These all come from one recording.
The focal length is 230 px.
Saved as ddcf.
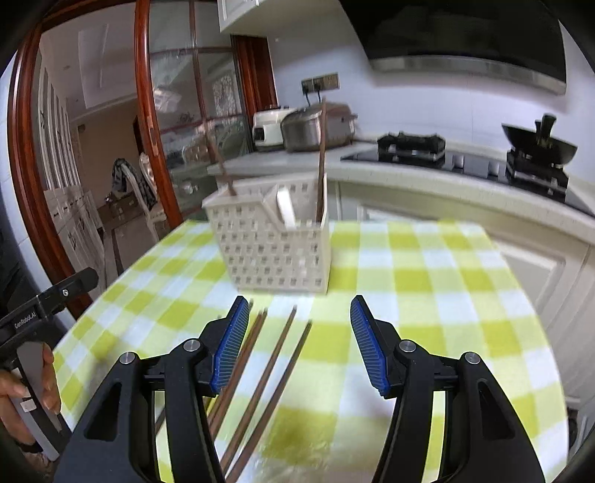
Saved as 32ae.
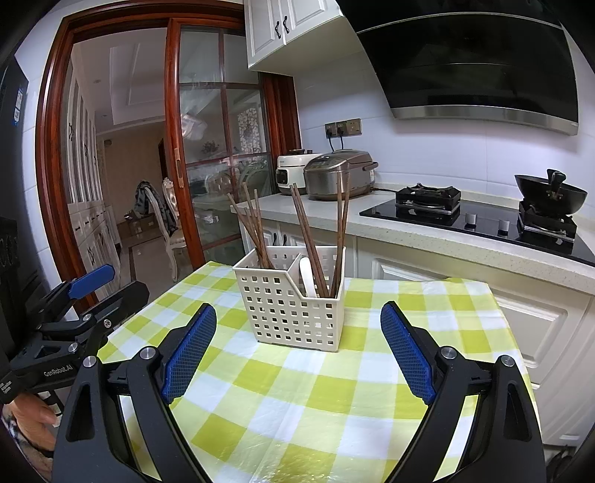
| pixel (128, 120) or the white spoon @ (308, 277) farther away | pixel (128, 120) |
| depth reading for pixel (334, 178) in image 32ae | 36.3 inches |
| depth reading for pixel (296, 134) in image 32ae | 57.1 inches |
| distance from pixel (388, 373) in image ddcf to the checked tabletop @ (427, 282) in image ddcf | 11.2 inches |
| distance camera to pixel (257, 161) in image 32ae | 57.9 inches |
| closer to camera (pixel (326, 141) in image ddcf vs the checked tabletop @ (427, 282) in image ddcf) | the checked tabletop @ (427, 282) in image ddcf |
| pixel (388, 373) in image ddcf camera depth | 2.5 inches |
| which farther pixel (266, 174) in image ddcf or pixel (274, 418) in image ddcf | pixel (266, 174) in image ddcf |
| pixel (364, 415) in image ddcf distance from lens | 6.3 inches |
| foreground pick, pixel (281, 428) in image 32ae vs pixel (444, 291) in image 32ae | pixel (281, 428) in image 32ae |
